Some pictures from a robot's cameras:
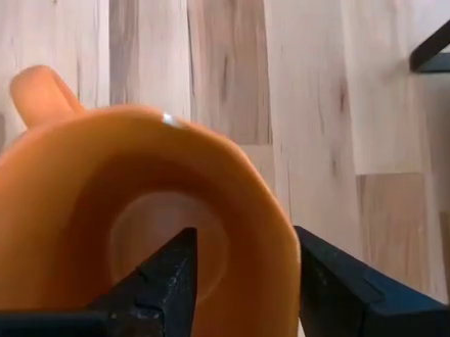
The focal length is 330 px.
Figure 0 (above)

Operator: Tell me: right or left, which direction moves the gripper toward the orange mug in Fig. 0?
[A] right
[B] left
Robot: B
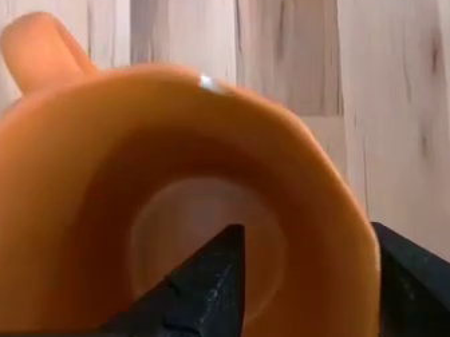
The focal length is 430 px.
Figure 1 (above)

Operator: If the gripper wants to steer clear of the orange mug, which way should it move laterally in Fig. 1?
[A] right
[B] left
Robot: A
